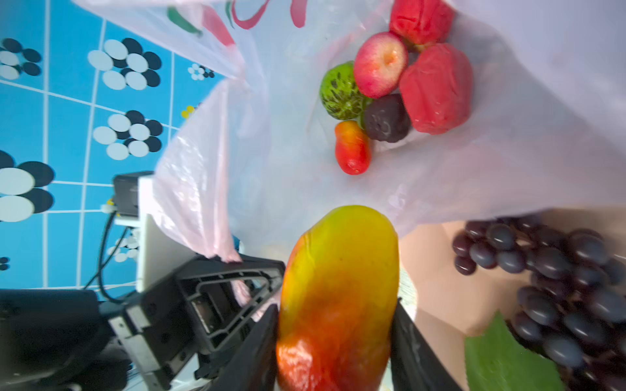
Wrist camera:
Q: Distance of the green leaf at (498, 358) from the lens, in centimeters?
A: Maybe 16.7 cm.
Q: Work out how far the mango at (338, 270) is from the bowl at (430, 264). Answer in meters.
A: The distance is about 0.167 m.
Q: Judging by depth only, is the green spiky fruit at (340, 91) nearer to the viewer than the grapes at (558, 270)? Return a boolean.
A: false
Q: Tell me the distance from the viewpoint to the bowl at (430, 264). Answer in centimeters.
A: The camera is 20.9 cm from the bowl at (430, 264).
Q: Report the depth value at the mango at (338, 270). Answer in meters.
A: 0.076 m or so.
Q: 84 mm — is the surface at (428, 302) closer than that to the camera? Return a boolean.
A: false
